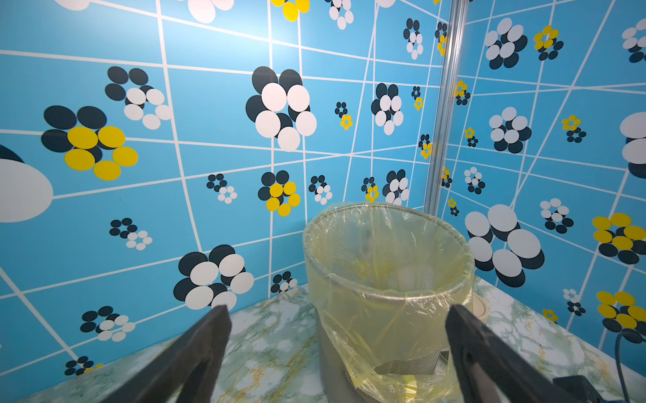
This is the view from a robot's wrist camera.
Q: Work out how far point (x=582, y=43) is from the camera's viewpoint.
A: roughly 485 mm
Q: Does point (x=524, y=241) lie beyond 300 mm of the camera?
A: yes
Q: Say which is nearer to the lens: point (x=76, y=322) or point (x=443, y=149).
A: point (x=76, y=322)
